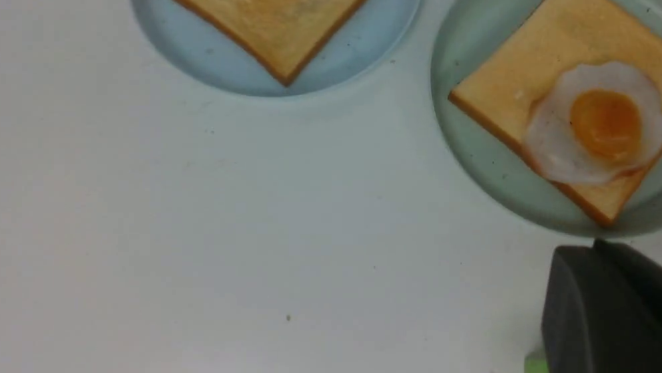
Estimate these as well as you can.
the egg at [597, 123] real width - 8.6 centimetres
